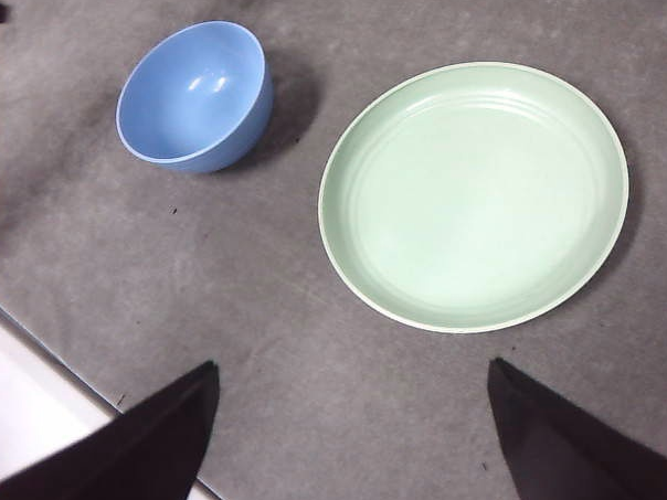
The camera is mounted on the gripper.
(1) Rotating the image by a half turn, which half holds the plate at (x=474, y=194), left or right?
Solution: left
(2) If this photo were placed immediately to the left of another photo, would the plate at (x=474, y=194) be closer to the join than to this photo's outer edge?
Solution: yes
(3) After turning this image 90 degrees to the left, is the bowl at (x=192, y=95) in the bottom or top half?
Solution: bottom
